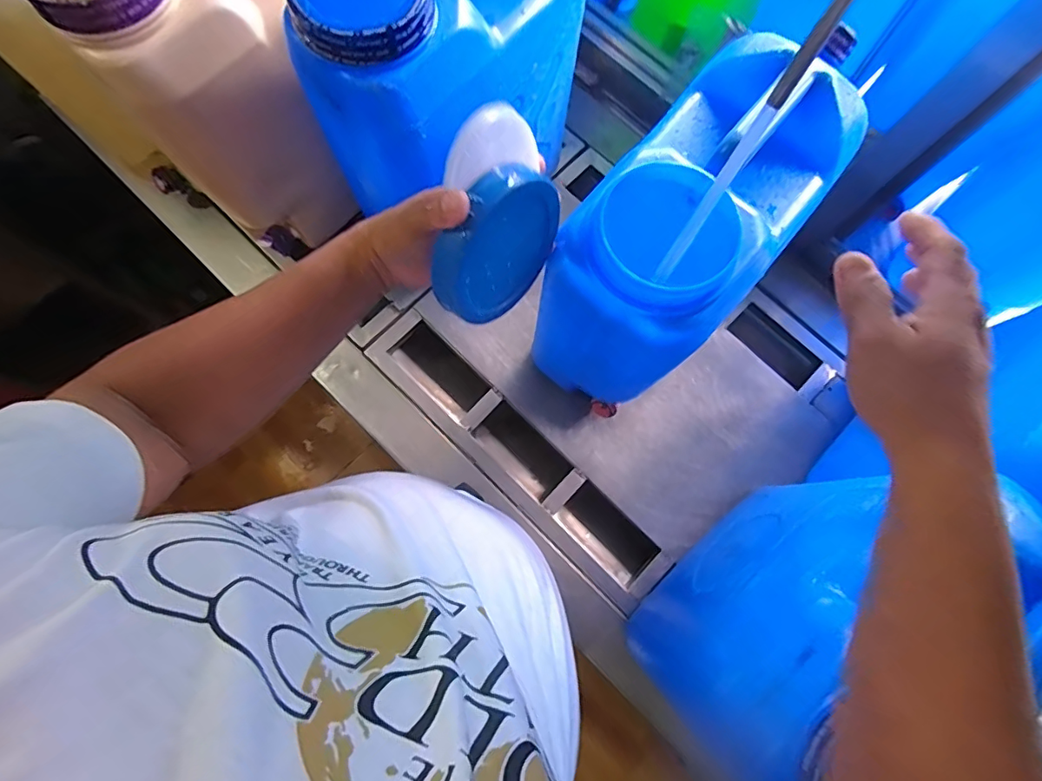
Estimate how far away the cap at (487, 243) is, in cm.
39.0
